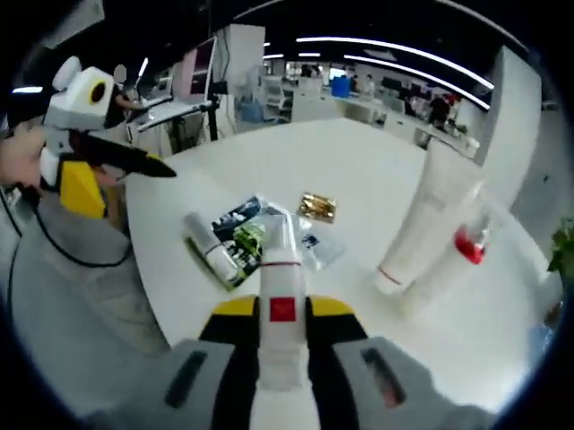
If the small white bottle at (200, 232) stays put and the small gold packet at (319, 208) is nudged sideways toward it, is the small gold packet at (319, 208) nudged right or left? Answer: Left
Someone directly in front of the camera, looking back at it, wants to face the small white bottle at (200, 232). Should they turn left or right? Answer: Right
